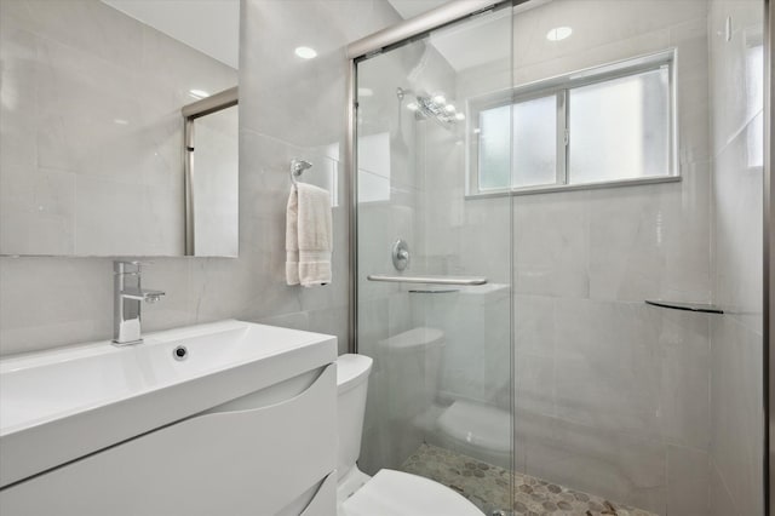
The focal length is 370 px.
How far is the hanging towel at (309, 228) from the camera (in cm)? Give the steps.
Endpoints: (307, 183), (307, 287)
True size ~ 36.7 cm
Size in pixels = 287 - 183 = 104 px
Distance from the camera = focal length * true size / size in pixels = 370 * 36.7 / 104 = 130.6 cm
